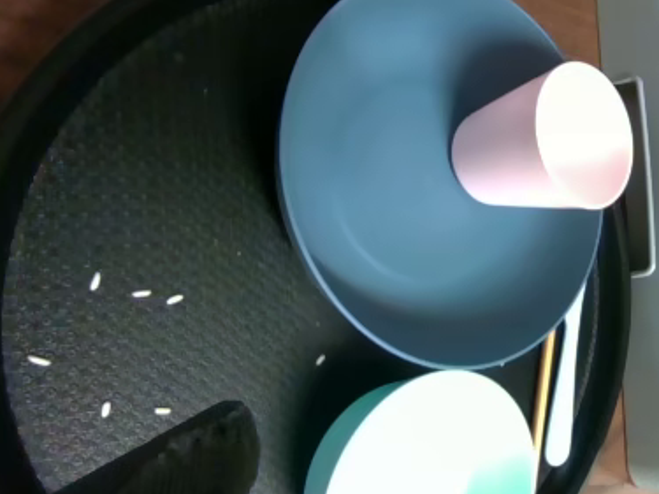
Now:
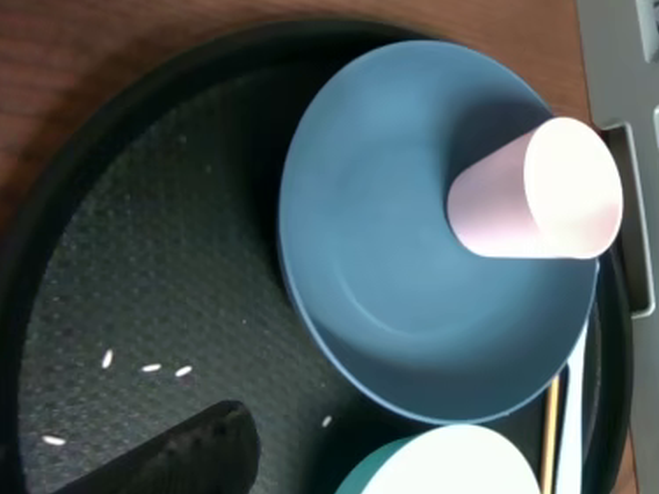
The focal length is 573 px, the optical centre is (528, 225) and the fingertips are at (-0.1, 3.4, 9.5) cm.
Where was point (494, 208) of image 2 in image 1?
[502, 153]
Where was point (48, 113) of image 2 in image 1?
[31, 16]
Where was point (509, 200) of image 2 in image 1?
[518, 145]
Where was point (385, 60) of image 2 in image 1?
out of view
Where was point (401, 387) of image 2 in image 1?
[399, 330]
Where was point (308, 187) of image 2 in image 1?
[309, 119]
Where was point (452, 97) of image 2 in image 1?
[462, 35]
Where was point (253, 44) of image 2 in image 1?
out of view
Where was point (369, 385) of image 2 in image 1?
[367, 326]
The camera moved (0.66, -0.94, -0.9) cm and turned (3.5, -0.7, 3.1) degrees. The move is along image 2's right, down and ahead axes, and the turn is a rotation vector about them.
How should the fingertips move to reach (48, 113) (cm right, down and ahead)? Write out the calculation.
Match in image 1: (31, 16)
Lens distortion: small
With the camera's turn undone = (31, 16) rotated by (-3.5, 0.7, -3.1) degrees = (43, 83)
Parallax in y = 83 − 113 = -30 px
Pixels from centre = 83 − 225 = -142 px
Depth = (focal length × move down − pixels from centre × move ahead) ÷ parallax = (573 × (-0.94) − (-142) × (-0.9)) ÷ (-30) = (-538.62 − 127.8) ÷ (-30) = -666.42 ÷ (-30) = 22.2 cm
Right of the camera ≈ -18.9 cm
Down from the camera ≈ -4.4 cm
From the fingertips = (right, down, depth) − fingertips = (-18.9, -4.4, 22.2) − (-0.1, 3.4, 9.5) = (-18.8, -7.8, 12.7) cm
Between the fingers? no
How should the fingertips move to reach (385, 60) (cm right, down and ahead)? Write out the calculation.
Match in image 1: out of view, so can't triangulate
Depth ≈ 28.8 cm
Right of the camera = (x − centre x) × depth ÷ focal length = (385 − 528) × 28.8 ÷ 573 = -7.2 cm
Down from the camera = (y − centre y) × depth ÷ focal length = (60 − 225) × 28.8 ÷ 573 = -8.3 cm
From the fingertips = (right, down, depth) − fingertips = (-7.2, -8.3, 28.8) − (-0.1, 3.4, 9.5) = (-7.1, -11.7, 19.3) cm
Between the fingers? no
